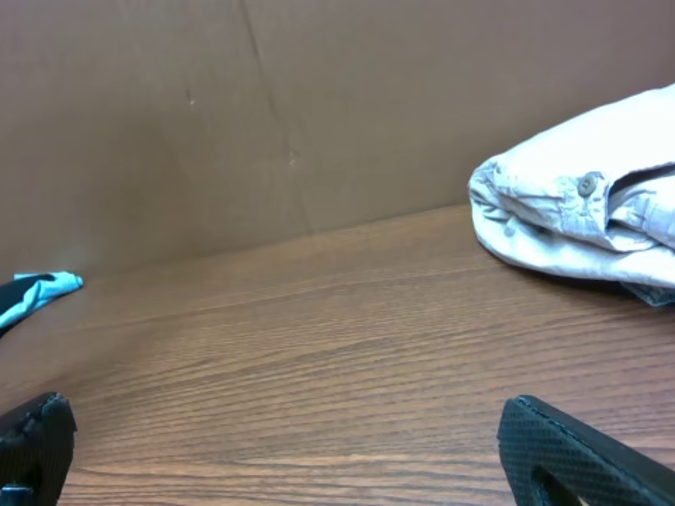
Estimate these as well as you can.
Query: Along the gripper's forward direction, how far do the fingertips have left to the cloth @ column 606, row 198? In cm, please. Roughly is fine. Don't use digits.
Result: Twenty-five centimetres
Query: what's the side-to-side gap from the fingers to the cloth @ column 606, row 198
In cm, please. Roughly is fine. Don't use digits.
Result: Right by twenty-three centimetres
